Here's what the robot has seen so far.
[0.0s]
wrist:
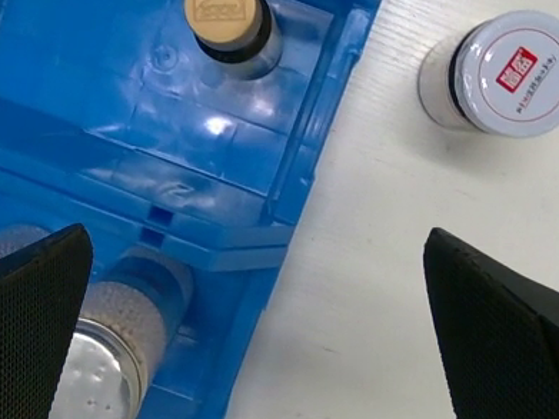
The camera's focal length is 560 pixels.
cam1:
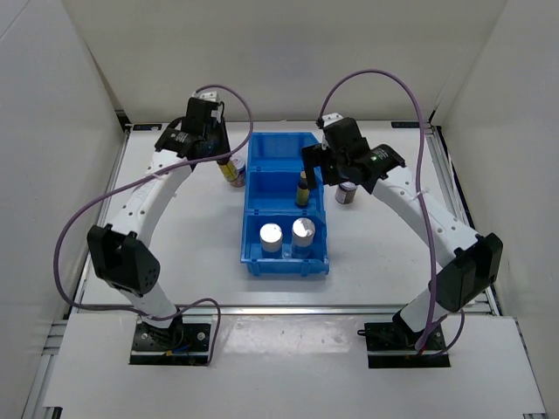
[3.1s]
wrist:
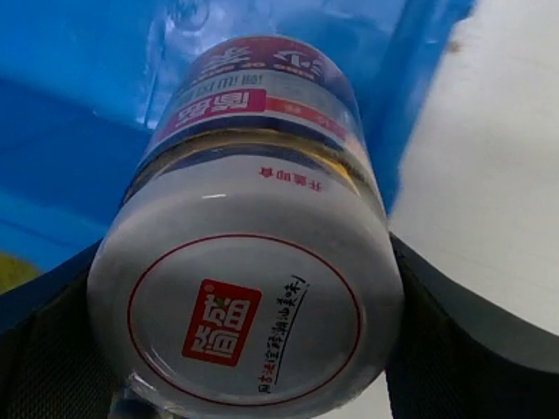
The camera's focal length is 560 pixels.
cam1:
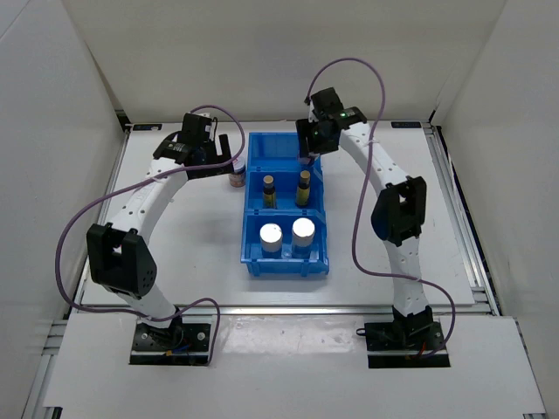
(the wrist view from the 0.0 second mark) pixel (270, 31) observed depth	25.2 centimeters
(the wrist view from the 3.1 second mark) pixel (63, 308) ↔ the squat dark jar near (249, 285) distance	3.2 centimeters
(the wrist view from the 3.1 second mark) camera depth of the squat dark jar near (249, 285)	10.2 centimeters
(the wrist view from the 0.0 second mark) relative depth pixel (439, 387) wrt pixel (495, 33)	13.1 centimeters
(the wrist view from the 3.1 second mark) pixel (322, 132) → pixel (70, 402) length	7.0 centimeters
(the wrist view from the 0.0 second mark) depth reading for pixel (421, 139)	36.3 centimeters
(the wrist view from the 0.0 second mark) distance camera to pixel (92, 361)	23.1 centimeters
